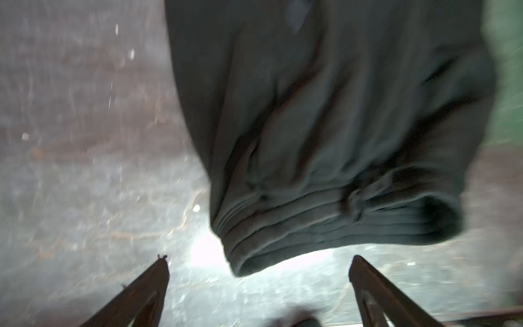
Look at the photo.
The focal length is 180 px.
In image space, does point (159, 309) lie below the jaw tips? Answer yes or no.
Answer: yes
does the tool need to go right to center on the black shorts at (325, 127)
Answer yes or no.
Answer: yes
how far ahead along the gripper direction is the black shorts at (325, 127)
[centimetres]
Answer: 13.8cm
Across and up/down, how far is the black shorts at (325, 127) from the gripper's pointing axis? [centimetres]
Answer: 7.7cm right, 2.8cm up
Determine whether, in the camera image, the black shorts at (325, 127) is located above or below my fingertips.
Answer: above
